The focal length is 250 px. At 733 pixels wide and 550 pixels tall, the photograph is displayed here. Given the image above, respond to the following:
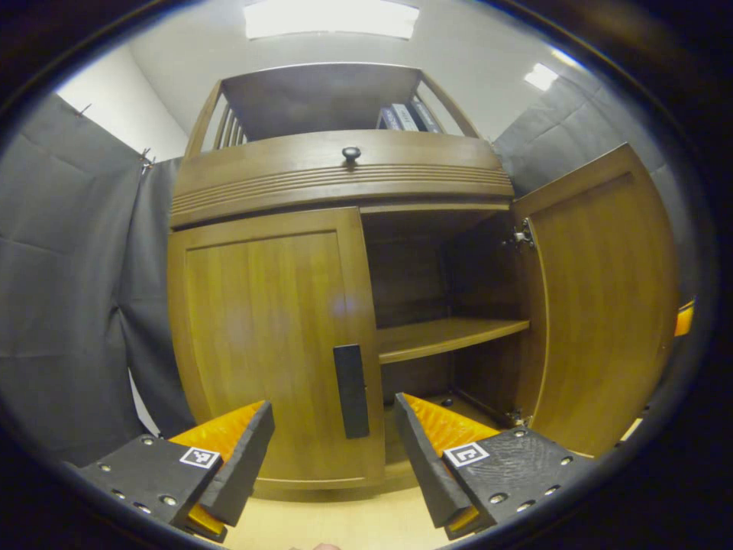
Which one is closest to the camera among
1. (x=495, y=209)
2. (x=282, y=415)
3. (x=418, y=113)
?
(x=282, y=415)

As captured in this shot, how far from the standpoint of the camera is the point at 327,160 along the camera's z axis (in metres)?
0.318

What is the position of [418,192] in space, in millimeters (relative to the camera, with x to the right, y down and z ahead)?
(76, -132, 325)

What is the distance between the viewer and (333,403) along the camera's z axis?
0.268m

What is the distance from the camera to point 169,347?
70.0cm

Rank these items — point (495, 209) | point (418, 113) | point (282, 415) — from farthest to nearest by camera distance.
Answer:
point (418, 113)
point (495, 209)
point (282, 415)

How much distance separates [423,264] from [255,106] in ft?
2.546

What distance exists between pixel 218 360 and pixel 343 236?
0.789ft

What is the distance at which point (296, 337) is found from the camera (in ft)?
0.892

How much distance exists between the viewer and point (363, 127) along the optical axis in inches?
28.89

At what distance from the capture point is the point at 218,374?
0.247m

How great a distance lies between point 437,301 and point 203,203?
641 millimetres

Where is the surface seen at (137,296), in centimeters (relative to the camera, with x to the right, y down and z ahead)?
(-93.8, 9.5, 67.9)

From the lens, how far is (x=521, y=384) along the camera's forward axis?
371 mm

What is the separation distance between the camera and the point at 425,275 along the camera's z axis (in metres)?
0.697

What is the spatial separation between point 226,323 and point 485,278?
51.7cm

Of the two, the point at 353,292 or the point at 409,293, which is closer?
the point at 353,292

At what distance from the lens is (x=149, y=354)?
657 mm

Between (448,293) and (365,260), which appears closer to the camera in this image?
(365,260)

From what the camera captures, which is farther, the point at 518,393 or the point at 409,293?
the point at 409,293

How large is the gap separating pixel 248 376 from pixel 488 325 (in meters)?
0.412

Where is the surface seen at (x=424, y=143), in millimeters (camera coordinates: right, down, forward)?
(104, -243, 346)

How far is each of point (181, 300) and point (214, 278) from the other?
0.200 feet
